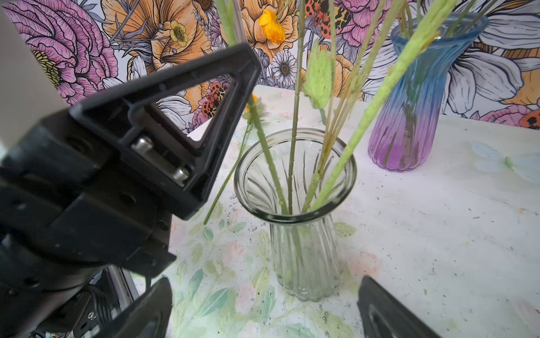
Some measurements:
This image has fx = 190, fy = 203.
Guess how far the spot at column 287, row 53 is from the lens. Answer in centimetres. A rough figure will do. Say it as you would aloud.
sixty-eight centimetres
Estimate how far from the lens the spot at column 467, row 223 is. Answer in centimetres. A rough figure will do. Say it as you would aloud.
twenty-nine centimetres
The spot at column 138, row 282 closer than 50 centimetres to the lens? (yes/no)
yes
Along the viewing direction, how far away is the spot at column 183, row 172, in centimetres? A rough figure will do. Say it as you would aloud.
ten centimetres
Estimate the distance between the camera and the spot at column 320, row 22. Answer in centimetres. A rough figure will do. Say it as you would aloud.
fifty-four centimetres
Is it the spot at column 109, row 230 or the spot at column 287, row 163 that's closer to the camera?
the spot at column 109, row 230
